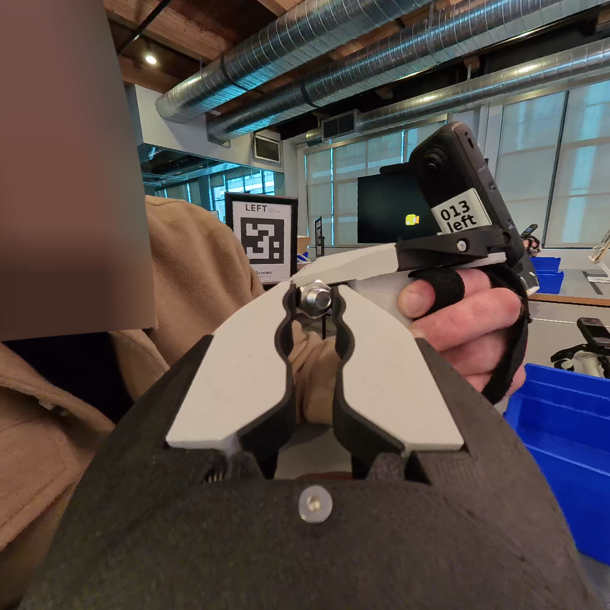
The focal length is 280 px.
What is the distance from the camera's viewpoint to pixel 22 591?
230 mm

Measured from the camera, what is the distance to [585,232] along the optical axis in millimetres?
3738

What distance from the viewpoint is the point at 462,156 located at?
190mm

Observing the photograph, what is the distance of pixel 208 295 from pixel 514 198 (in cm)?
520.2

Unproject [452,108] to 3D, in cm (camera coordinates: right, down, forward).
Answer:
(204.0, -271.2, 384.7)

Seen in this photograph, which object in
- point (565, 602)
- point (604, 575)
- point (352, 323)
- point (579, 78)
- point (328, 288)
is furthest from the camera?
point (579, 78)

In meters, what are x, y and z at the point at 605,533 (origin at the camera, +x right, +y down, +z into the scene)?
(0.263, 0.200, 0.240)

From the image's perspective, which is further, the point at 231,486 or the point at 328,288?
the point at 328,288

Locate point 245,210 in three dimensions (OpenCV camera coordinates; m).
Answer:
(-0.191, -0.304, 0.917)

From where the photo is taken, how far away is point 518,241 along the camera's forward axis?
0.206 metres

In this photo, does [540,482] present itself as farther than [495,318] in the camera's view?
No

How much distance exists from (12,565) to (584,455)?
0.611m

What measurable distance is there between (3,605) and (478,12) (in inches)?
151.72

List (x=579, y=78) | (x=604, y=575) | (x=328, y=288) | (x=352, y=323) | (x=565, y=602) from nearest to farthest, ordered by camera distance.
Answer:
(x=565, y=602) → (x=352, y=323) → (x=328, y=288) → (x=604, y=575) → (x=579, y=78)

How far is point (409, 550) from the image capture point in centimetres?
4.4

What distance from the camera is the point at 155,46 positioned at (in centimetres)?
351.1

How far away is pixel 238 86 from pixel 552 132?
163.08 inches

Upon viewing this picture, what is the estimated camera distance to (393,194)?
3.898 metres

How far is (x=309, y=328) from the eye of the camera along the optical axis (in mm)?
2432

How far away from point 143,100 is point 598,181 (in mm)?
6112

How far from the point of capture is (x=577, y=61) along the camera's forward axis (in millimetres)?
2964

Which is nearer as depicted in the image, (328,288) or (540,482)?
(540,482)

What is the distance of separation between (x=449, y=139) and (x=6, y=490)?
1.269 feet
